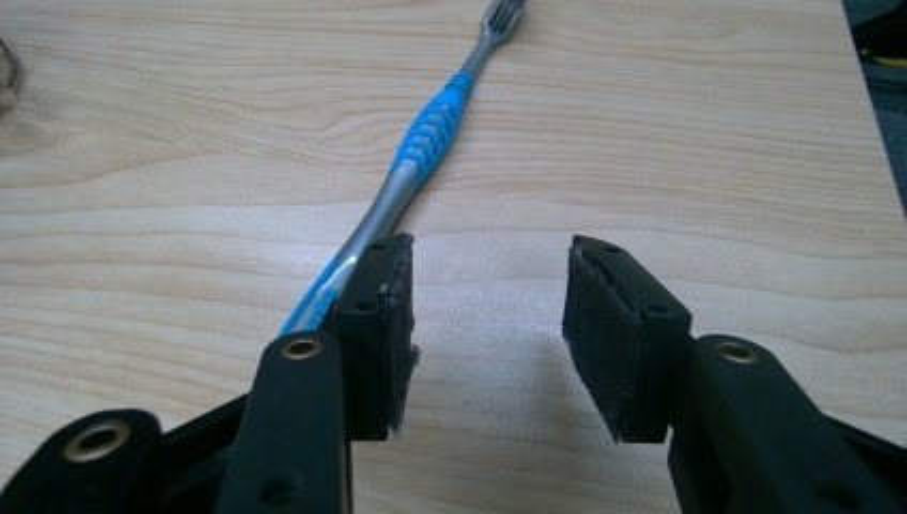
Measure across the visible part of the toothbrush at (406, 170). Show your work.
Real span ~ 1.0 cm
Endpoints: (395, 163), (423, 181)
Apparent span = sqrt((423 - 395)**2 + (181 - 163)**2) = 33 px
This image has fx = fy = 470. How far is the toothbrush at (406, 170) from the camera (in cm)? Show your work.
Distance from the camera = focal length * real span / apparent span = 470 * 1.0 / 33 = 14.2 cm
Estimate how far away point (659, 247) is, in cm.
13.3
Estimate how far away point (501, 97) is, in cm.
16.6
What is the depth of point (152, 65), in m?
0.186
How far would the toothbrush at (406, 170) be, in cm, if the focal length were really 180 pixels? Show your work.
Distance from the camera = focal length * real span / apparent span = 180 * 1.0 / 33 = 5.5 cm
